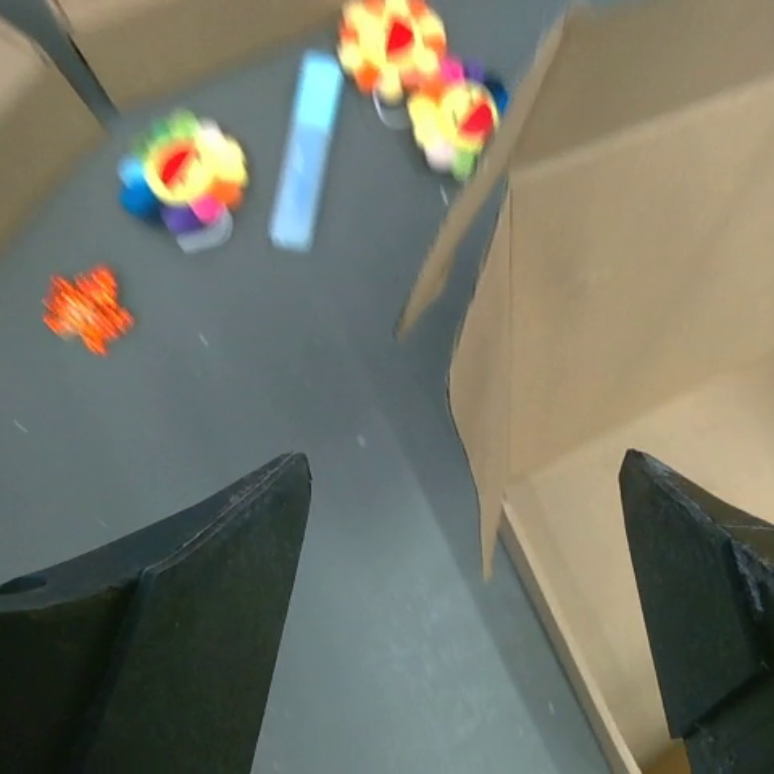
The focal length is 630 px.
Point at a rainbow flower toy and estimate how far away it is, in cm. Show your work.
Location: (183, 178)
Edge pixels: (160, 221), (222, 131)
Size in the image = sqrt((222 - 160)^2 + (221 - 131)^2) = 109 px
Actual size: about 6.4 cm
Distance from the camera = focal length * actual size / size in the image = 630 * 6.4 / 109 = 37.0 cm
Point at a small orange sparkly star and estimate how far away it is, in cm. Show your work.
Location: (83, 307)
Edge pixels: (56, 276), (119, 336)
Size in the image = sqrt((119 - 56)^2 + (336 - 276)^2) = 87 px
Actual size: about 4.9 cm
Distance from the camera = focal length * actual size / size in the image = 630 * 4.9 / 87 = 35.5 cm
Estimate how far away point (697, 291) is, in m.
0.252
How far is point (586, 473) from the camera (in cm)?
37.7
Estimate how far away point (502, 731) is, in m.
0.349
